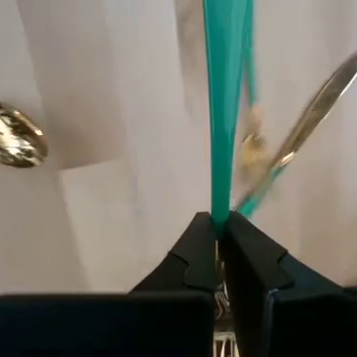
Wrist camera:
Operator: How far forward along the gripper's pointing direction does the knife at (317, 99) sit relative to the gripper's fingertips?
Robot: 0.180 m.
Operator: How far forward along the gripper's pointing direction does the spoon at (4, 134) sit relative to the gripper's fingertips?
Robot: 0.085 m.
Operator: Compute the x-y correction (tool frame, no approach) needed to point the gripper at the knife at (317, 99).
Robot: Right by 0.099 m, up by 0.022 m.
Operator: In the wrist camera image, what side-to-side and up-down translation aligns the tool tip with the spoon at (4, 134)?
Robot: Left by 0.115 m, up by 0.014 m.
